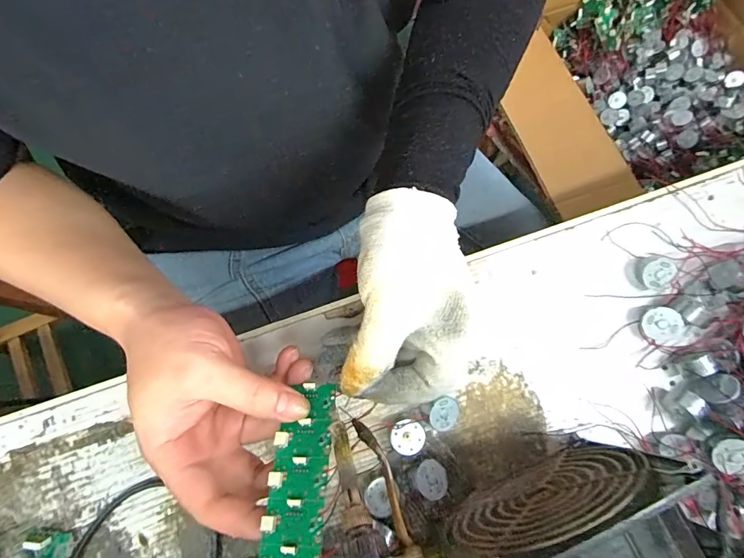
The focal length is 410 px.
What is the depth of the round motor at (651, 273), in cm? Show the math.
Edges: (624, 269), (678, 269)
Actual size ≈ 4.0 cm
Apparent size = 678 - 624 = 54 px
Depth = focal length · actual size / apparent size = 410 · 4.0 / 54 = 30.4 cm
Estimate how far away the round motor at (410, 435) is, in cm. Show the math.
Edges: (407, 419), (407, 456)
Actual size ≈ 2.6 cm
Apparent size = 456 - 419 = 37 px
Depth = focal length · actual size / apparent size = 410 · 2.6 / 37 = 28.8 cm
